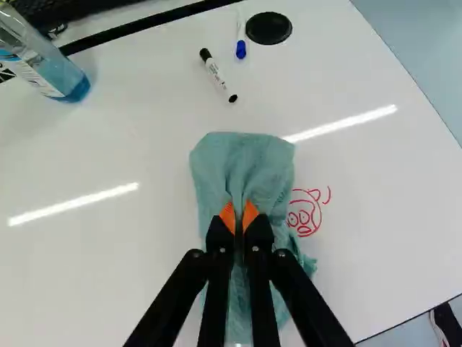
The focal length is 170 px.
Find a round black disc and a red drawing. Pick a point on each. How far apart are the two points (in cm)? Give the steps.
Round black disc: pixel (268, 28), depth: about 32.6 cm
Red drawing: pixel (304, 211), depth: about 23.6 cm
Gap across the image: about 33.6 cm
Depth gap = 32.6 - 23.6 = 9.0 cm
Straight-line distance = sqrt(gap across the image^2 + depth gap^2) = sqrt(33.6^2 + 9.0^2) = 34.8 cm
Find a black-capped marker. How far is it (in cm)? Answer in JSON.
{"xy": [211, 65], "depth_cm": 29.6}
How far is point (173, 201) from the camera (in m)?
0.248
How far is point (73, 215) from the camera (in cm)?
24.8
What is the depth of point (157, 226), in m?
0.239
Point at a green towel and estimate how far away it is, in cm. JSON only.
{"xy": [236, 166], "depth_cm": 16.1}
